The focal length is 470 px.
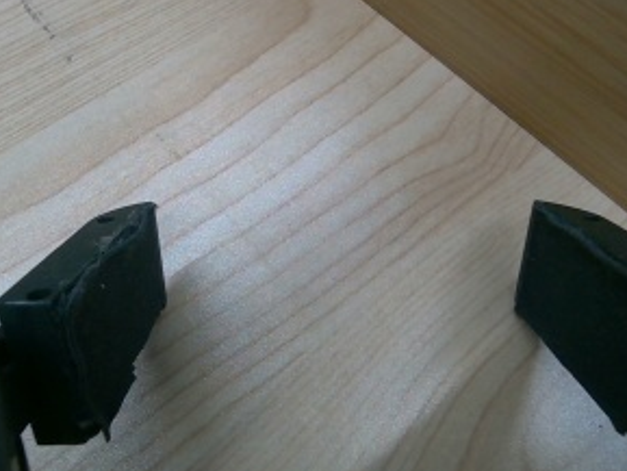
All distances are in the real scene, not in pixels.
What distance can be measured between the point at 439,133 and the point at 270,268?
5.6 cm

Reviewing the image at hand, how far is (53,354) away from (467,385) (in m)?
0.074

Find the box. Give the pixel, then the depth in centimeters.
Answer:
(591, 81), 9.9 centimeters

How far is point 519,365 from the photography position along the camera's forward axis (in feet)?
0.315

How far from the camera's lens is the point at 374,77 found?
12.8 centimetres

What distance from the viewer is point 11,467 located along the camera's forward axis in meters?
0.045

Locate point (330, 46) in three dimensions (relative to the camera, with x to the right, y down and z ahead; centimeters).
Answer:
(0.5, -5.3, 13.3)

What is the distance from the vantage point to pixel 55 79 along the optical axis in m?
0.126

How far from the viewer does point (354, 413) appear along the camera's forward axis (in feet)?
0.300

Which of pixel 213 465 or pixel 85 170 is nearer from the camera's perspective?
pixel 213 465

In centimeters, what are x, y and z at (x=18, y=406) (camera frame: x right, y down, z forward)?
(-3.8, 2.2, 6.0)

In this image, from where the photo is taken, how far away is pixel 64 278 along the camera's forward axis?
6.3 cm

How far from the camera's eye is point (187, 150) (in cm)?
11.7

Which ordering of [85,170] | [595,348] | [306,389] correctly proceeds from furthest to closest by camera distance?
[85,170]
[306,389]
[595,348]

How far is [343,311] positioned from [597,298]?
47mm

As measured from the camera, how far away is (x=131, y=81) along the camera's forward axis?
0.126m

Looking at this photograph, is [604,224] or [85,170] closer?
[604,224]
